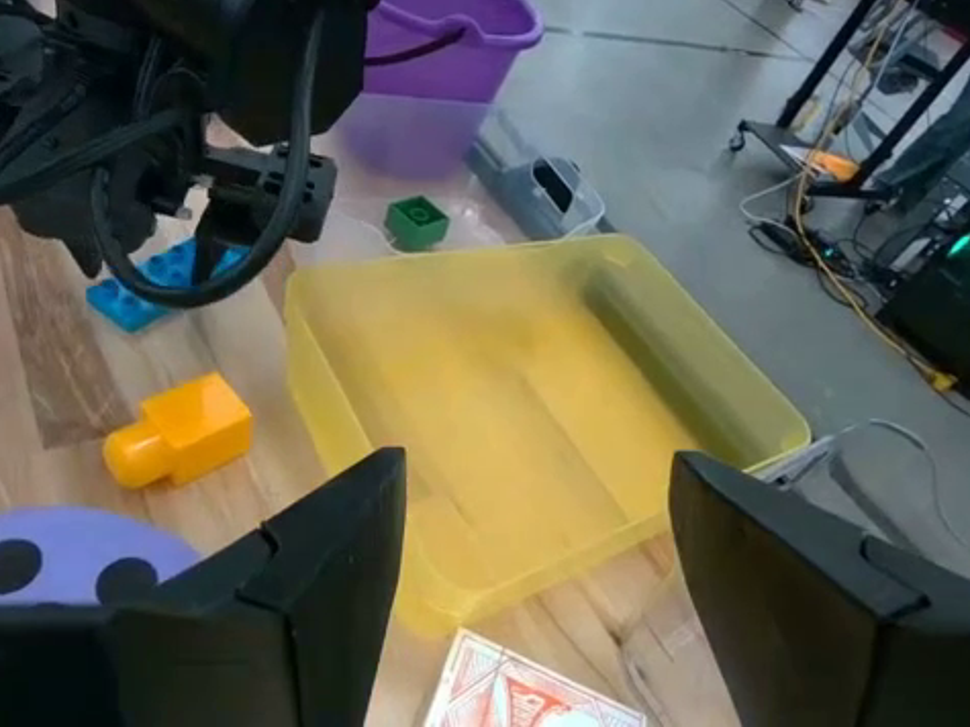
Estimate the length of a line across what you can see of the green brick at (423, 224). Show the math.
Actual span: about 4.6 cm
Endpoints: (384, 224), (448, 224)
Apparent span = 448 - 384 = 64 px
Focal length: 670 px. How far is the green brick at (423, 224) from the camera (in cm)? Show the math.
Depth = focal length * actual span / apparent span = 670 * 4.6 / 64 = 48.2 cm
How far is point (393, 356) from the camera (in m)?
0.40
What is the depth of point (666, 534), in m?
0.38
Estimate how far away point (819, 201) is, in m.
3.06
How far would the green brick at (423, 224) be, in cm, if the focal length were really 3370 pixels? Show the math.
Depth = focal length * actual span / apparent span = 3370 * 4.6 / 64 = 242.2 cm
